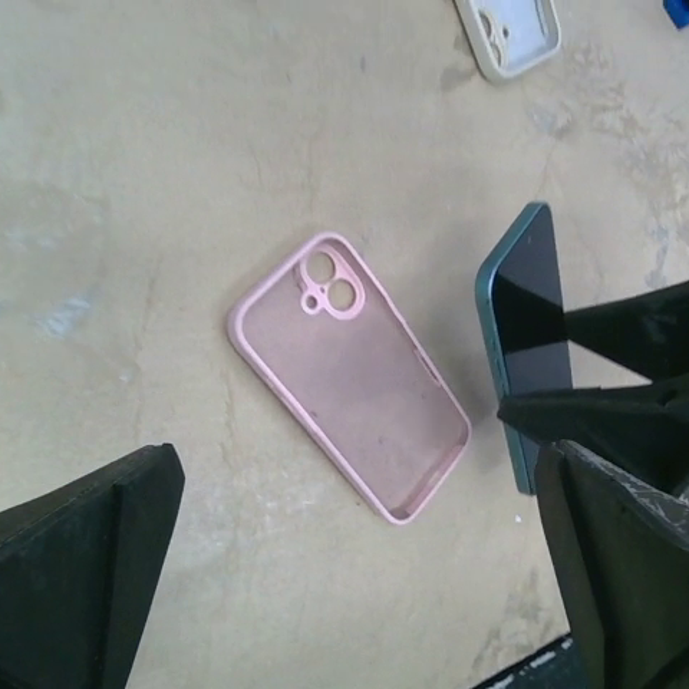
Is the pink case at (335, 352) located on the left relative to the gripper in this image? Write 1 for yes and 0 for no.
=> 1
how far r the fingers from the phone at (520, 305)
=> ~15.2 cm
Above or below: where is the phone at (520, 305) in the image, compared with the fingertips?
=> above
